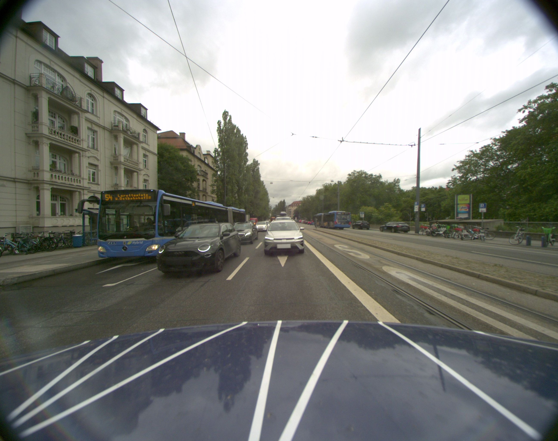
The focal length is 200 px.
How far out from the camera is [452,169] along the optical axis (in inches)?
1702

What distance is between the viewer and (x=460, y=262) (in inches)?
256

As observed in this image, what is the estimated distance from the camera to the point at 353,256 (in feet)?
27.0

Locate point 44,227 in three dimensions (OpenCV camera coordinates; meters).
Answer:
(-19.12, 0.39, 15.87)

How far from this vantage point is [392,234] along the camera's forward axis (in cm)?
2090

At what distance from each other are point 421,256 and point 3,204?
2689 centimetres

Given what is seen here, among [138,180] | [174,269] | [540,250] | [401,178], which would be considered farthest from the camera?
[401,178]

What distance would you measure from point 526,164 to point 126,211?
52.2m

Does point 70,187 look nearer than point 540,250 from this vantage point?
No

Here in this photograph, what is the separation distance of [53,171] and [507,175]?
66921 mm

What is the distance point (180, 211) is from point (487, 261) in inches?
496

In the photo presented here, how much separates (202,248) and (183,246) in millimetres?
498

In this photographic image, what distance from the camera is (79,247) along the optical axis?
12.9 meters

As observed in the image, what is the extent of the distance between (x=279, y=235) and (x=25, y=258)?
12818mm

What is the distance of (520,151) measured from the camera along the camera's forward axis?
3176 cm

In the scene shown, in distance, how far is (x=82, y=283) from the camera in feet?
19.2

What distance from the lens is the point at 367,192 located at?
209 ft

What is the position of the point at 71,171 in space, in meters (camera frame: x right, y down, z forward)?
(-20.22, -4.96, 18.96)

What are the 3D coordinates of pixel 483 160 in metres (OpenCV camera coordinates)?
(44.28, -13.50, 42.71)

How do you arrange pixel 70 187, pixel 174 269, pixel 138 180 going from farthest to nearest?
pixel 138 180, pixel 70 187, pixel 174 269

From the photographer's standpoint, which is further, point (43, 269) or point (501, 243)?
point (501, 243)

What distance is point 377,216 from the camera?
3744 centimetres

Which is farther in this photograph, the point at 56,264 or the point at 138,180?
the point at 138,180
